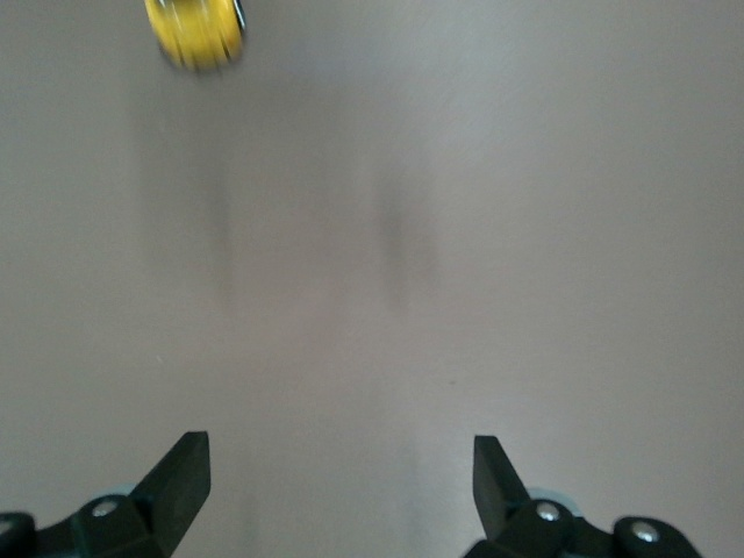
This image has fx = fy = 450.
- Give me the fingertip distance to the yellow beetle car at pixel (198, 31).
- Estimated at 0.219 m.
